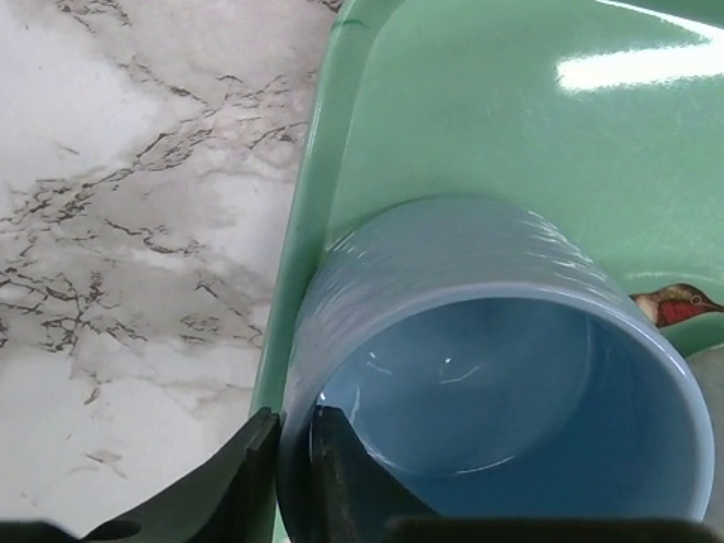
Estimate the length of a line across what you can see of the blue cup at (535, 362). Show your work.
Physical size ≈ 7.6 cm
Opposite edges: (286, 391), (671, 347)
Size in the image = √((671 - 286)² + (391 - 347)²) = 388 px
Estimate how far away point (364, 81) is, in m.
0.176
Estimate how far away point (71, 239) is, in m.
0.204
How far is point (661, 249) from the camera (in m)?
0.186
